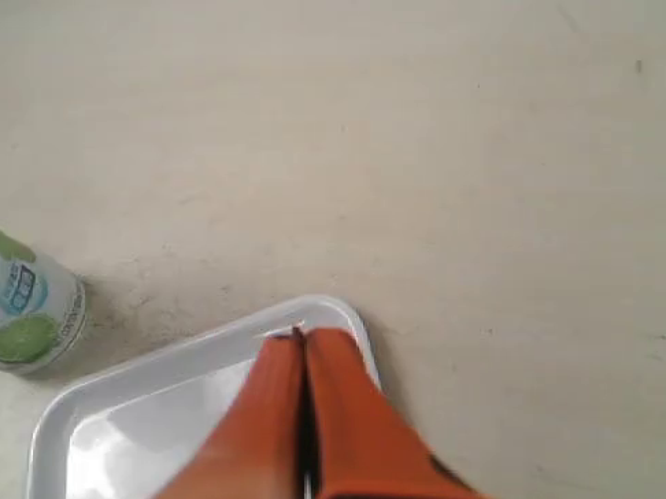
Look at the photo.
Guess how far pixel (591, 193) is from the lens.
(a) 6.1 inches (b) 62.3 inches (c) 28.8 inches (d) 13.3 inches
d
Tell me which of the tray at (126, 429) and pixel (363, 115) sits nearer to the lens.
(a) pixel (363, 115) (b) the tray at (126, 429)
b
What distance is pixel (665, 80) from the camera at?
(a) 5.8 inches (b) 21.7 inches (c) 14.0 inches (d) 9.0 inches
c
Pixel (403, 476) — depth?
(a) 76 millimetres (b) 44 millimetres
a
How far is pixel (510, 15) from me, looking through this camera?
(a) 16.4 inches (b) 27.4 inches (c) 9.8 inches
a
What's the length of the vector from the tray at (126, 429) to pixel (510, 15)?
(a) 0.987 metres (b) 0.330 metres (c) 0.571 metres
b
